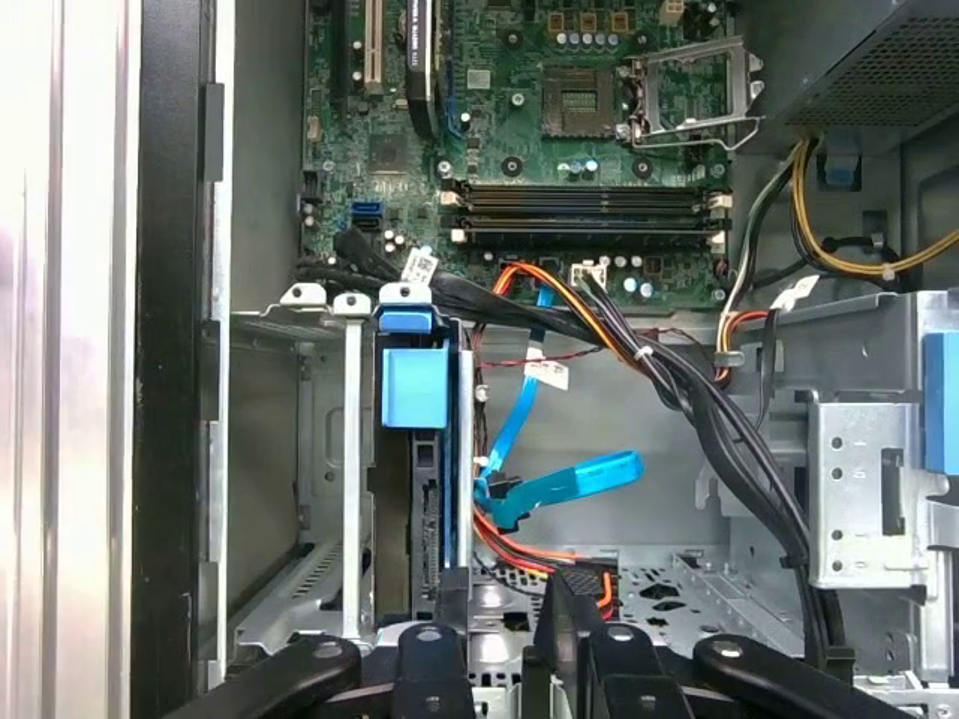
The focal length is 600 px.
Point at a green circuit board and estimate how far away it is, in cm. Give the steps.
Location: (507, 48)
Endpoints: (304, 152), (726, 157)
Apparent span = √((726 - 304)² + (157 - 152)²) = 422 px
Actual span ≈ 24.2 cm
Depth = focal length × actual span / apparent span = 600 × 24.2 / 422 = 34.4 cm
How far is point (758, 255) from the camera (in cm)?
34.6
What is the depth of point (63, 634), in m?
0.355
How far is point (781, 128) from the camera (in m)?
0.314
